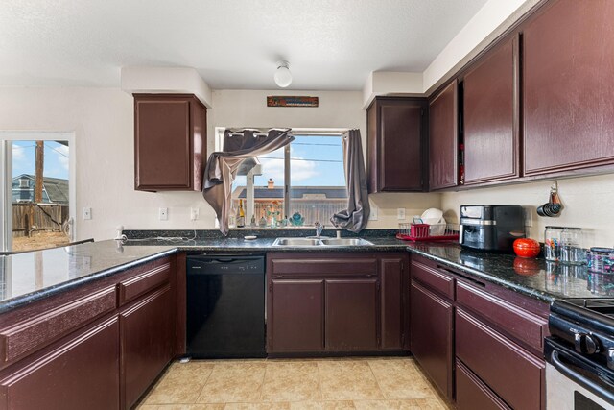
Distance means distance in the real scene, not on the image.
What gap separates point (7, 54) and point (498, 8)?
133 inches

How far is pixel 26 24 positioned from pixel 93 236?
1.77 m

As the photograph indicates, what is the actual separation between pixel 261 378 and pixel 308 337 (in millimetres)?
432

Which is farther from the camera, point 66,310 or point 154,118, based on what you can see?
point 154,118

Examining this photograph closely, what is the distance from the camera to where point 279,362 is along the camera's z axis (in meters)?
2.20

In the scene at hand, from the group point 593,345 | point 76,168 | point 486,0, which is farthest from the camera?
point 76,168

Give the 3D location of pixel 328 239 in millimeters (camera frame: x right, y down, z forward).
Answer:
(209, 335, 2773)

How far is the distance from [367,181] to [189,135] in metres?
1.72

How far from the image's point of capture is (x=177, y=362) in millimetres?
2205

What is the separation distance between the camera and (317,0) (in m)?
1.65

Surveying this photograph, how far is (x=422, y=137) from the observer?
8.50 feet

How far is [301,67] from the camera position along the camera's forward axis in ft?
7.95

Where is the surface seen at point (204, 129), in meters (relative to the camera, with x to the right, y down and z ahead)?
(-1.01, -0.75, 2.81)

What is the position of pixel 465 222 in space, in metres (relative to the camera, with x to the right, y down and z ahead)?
(1.10, 0.12, 1.98)

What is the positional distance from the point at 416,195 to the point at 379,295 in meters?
1.18

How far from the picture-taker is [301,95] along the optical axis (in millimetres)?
2896

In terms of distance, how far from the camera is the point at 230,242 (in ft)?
8.15

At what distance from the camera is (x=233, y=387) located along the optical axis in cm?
191

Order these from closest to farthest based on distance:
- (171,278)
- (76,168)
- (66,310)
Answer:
(66,310) → (171,278) → (76,168)

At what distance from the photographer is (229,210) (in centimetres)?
278

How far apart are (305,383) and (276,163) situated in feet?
6.47

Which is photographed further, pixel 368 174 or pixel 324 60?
pixel 368 174

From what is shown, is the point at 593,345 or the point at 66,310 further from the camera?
the point at 66,310
